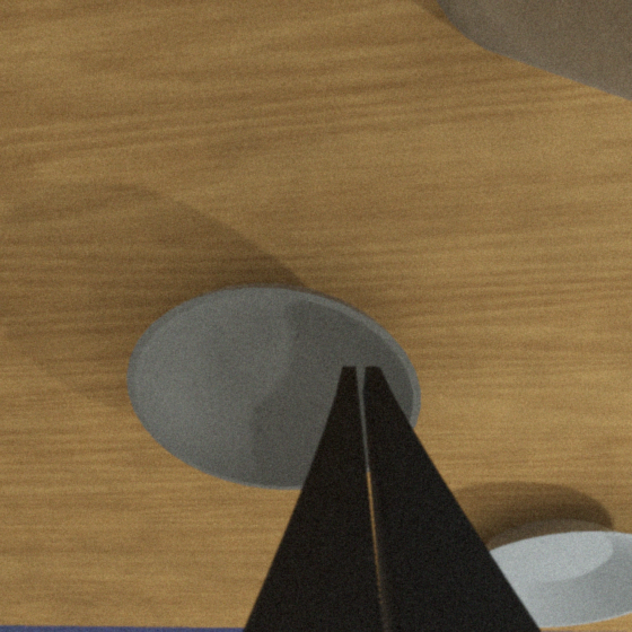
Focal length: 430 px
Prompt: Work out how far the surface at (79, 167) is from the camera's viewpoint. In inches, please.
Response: Close to 5.8 in.

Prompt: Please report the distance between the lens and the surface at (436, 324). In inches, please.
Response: Its depth is about 7.1 in.

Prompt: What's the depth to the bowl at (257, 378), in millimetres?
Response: Depth: 198 mm.

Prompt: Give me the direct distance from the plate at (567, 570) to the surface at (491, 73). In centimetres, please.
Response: Straight line: 32.8 cm.

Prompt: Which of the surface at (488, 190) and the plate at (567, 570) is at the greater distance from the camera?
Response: The plate at (567, 570) is the farther one.

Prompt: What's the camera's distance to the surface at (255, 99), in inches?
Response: 5.2 in or so.

